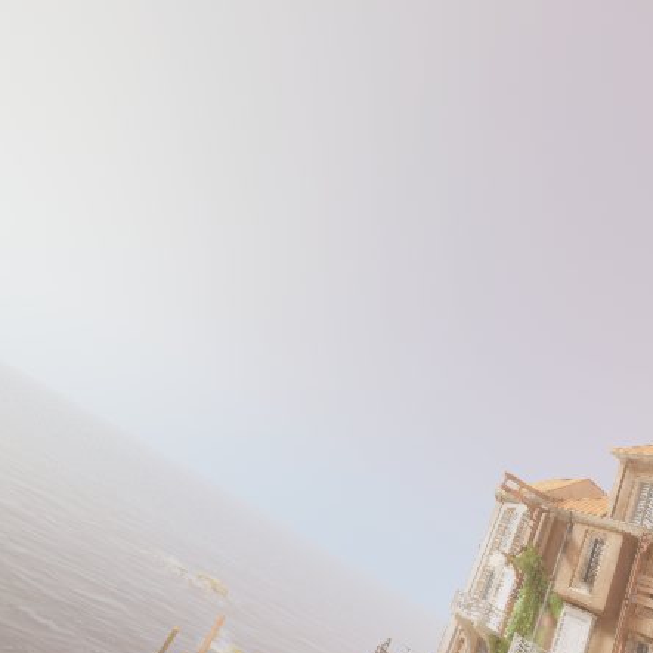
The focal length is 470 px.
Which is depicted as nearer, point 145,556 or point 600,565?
point 600,565

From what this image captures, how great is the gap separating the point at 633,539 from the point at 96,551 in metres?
53.4

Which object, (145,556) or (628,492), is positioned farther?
(145,556)

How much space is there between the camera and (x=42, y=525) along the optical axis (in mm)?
51312

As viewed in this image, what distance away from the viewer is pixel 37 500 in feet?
199

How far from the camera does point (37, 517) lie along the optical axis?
174ft

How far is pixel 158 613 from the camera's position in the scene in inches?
1760

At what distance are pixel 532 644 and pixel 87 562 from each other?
4349 cm

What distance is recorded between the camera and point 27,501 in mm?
57212

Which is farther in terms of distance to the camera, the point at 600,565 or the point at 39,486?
the point at 39,486

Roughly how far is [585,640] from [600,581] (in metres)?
2.80

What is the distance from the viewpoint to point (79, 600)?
37.4 metres

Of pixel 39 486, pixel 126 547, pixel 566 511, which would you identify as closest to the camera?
pixel 566 511

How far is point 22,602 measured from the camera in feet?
105

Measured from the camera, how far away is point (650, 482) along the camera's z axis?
2448 centimetres

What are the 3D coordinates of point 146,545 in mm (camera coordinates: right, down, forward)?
(-27144, 33563, 70471)

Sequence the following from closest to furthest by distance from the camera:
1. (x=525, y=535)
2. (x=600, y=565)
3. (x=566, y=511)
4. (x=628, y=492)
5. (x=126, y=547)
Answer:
(x=600, y=565)
(x=628, y=492)
(x=566, y=511)
(x=525, y=535)
(x=126, y=547)

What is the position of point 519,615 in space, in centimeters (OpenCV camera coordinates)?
(1045, 1577, 2494)

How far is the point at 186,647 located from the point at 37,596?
13760 millimetres

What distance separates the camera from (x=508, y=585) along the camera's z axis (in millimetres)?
27184

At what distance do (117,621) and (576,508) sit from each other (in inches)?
1414

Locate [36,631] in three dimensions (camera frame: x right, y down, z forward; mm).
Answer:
(-18315, 19403, 29221)

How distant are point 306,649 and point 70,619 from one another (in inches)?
1637
